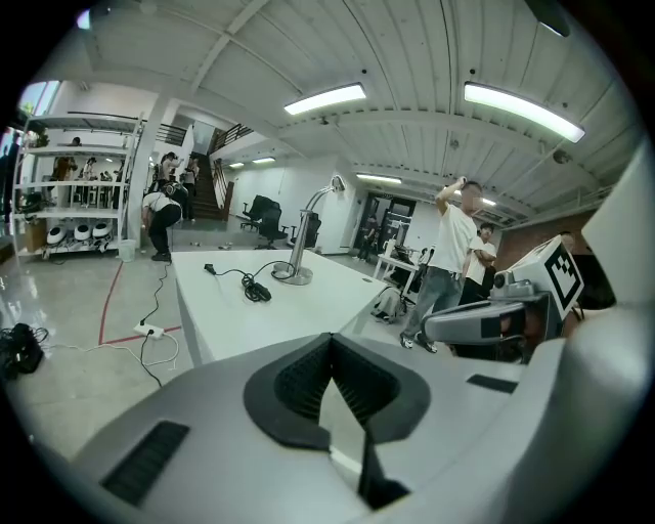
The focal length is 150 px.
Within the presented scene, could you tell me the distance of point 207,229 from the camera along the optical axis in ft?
9.502

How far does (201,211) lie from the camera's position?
342.6 centimetres

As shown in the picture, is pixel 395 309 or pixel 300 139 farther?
pixel 300 139

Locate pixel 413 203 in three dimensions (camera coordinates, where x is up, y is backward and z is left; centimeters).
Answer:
(173.7, -423.6, -261.3)

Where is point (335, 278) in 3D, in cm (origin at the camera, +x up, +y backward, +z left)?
(-8.5, -67.6, -2.9)

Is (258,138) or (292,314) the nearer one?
(292,314)

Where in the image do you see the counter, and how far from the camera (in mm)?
[268,316], 322 mm

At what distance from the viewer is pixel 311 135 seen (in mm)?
2795

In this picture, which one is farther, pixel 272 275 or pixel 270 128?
pixel 270 128

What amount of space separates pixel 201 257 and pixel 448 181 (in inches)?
174.62

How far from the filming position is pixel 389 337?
1.624 metres

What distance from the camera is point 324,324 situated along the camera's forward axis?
35.1cm

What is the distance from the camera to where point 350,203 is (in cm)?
437.6

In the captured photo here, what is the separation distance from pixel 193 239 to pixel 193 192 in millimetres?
1536

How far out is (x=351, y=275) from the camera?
785mm

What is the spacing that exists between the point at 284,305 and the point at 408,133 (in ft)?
10.256

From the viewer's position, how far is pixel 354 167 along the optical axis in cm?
386.2

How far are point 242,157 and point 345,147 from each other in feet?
11.852
